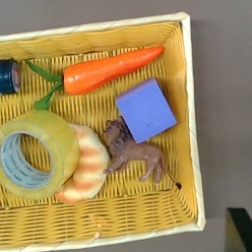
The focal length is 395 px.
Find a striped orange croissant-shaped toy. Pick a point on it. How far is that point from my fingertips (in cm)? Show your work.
Where the fingertips would meet: at (113, 217), depth ≈ 16.4 cm
Striped orange croissant-shaped toy: at (83, 176), depth ≈ 54.5 cm
Ahead = object depth - fingertip depth = 54.5 - 16.4 = 38.1 cm
Right of the fingertips ≈ -6.6 cm
Down from the fingertips ≈ 8.2 cm
Distance = √(ahead² + right² + down²) = √(38.1² + (-6.6)² + 8.2²) = 39.5 cm
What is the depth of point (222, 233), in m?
0.601
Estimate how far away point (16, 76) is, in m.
0.537
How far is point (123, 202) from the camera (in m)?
0.576
